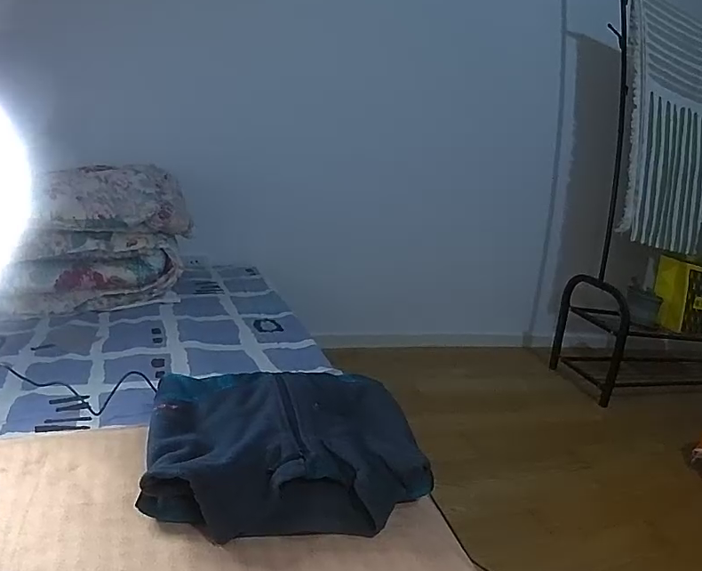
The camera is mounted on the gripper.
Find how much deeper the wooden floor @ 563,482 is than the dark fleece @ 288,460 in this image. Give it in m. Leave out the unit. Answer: 0.71
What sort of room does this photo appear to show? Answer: A bedroom
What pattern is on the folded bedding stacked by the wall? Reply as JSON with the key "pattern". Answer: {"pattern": "floral"}
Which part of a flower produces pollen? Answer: The anther
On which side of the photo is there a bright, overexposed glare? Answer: The left side
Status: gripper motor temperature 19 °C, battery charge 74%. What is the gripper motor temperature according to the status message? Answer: 19 °C
